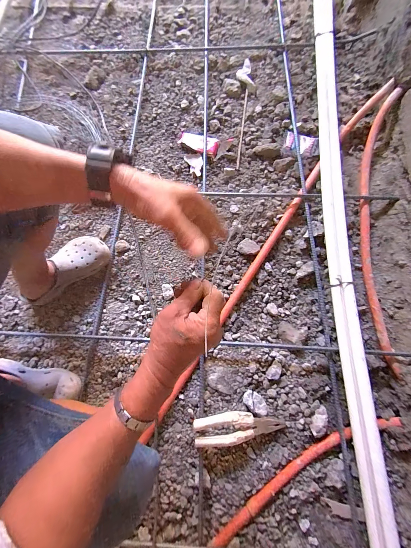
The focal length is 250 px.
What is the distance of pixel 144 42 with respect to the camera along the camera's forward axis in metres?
0.748

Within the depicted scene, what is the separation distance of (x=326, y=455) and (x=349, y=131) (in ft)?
2.707

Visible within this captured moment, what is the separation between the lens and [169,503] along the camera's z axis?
23.08 inches

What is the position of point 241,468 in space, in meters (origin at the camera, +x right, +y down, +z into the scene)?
(0.080, 0.443, 0.602)

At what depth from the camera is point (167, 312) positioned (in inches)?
10.94

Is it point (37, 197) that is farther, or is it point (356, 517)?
point (356, 517)

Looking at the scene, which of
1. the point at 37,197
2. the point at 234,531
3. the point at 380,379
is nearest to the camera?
the point at 37,197

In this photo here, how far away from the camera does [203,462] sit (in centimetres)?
60.2

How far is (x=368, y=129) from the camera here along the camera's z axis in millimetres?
676

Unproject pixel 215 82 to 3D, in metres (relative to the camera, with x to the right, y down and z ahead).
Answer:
(0.030, -0.612, 0.750)

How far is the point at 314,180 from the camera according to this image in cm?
69.0

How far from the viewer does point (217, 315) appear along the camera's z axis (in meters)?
0.281

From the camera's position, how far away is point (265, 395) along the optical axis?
61.6 cm

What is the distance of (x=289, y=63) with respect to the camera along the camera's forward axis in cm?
74.4

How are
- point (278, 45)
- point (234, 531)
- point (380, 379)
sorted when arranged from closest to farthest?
point (234, 531) → point (380, 379) → point (278, 45)

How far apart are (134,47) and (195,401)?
107.7 centimetres

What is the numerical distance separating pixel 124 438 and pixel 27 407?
0.620ft

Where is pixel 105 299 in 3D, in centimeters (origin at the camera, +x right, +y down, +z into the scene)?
(-26.6, 6.5, 65.0)

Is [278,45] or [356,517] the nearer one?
[356,517]

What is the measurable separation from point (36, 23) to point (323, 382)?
141.0 centimetres

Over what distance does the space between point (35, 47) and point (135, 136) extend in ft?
1.577

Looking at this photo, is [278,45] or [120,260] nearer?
[120,260]

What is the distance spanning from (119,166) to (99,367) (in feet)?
1.788
